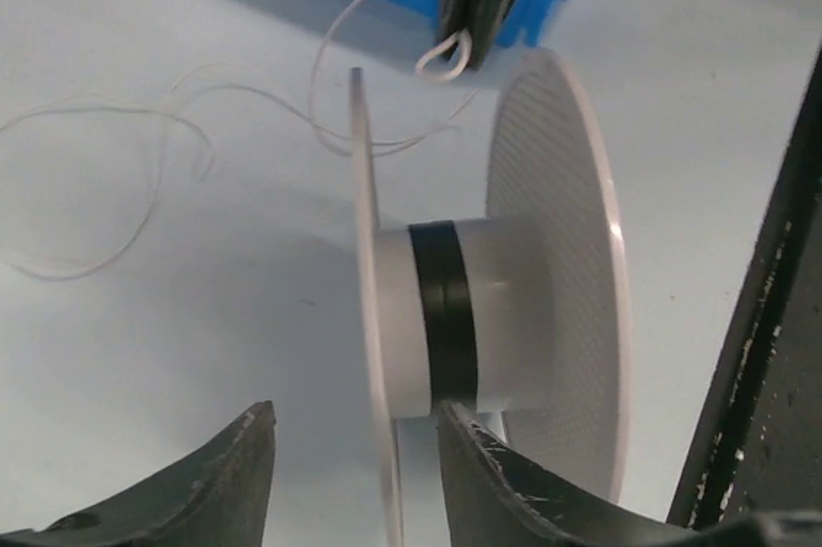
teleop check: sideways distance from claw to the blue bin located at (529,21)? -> Estimate: 106 millimeters right.
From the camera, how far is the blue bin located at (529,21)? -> 346 millimeters or so.
